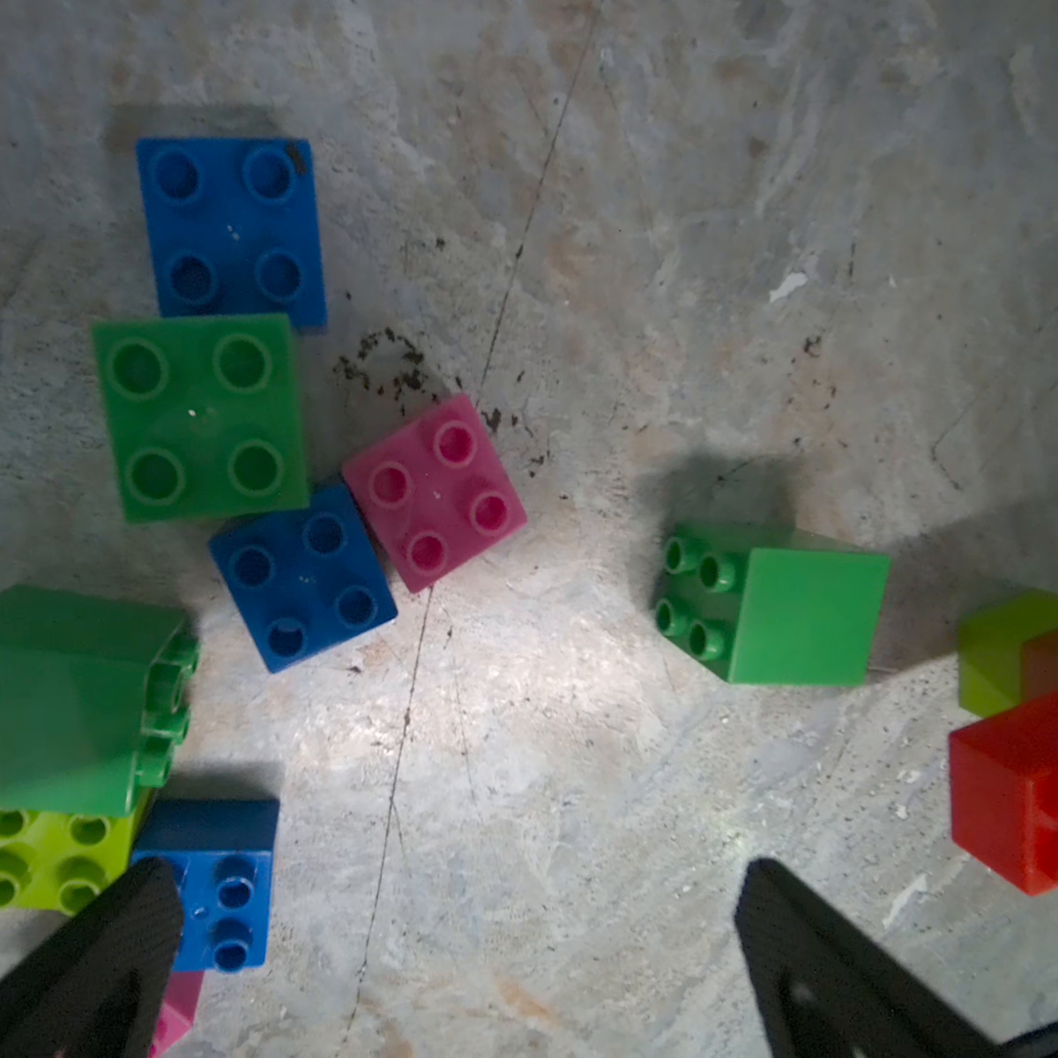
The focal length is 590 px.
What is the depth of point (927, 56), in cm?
15.5
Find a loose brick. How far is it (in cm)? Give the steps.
Location: (207, 417)
Edges: (108, 426), (300, 404)
Apparent span = sqrt((300 - 108)^2 + (426 - 404)^2) = 193 px
Real span ≈ 3.2 cm
Depth = focal length * real span / apparent span = 590 * 3.2 / 193 = 9.8 cm
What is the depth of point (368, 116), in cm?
13.4
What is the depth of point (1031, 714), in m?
0.152
